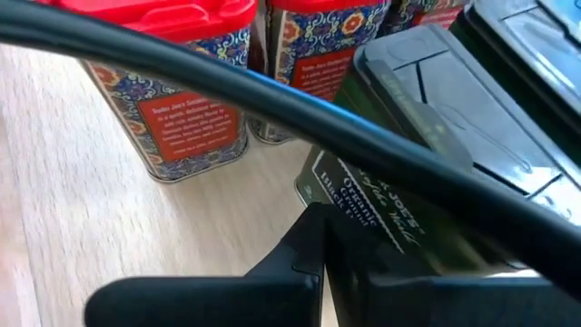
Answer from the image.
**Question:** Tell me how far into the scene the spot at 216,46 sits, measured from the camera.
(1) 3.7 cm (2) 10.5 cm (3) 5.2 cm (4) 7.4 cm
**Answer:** 4

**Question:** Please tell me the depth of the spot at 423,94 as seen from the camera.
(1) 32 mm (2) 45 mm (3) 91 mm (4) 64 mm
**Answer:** 4

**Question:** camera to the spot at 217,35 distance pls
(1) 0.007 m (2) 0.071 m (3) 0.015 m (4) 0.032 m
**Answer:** 2

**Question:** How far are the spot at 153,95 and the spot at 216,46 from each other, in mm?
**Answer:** 22 mm

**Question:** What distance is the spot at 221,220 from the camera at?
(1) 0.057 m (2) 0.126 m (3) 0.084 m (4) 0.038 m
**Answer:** 2

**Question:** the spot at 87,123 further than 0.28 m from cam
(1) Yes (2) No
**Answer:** 2

